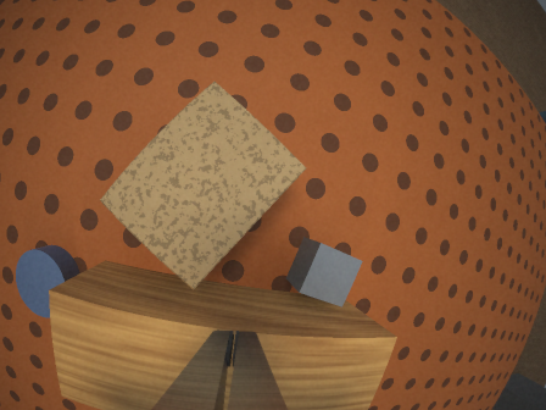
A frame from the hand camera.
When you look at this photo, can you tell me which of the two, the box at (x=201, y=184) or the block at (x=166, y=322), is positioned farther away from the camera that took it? the box
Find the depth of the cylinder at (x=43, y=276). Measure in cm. 11.7 cm
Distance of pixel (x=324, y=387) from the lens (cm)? 10.5 cm
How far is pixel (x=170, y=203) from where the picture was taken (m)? 0.113 m
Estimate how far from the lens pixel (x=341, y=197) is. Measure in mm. 180 mm
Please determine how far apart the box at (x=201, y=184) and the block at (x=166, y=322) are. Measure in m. 0.061 m
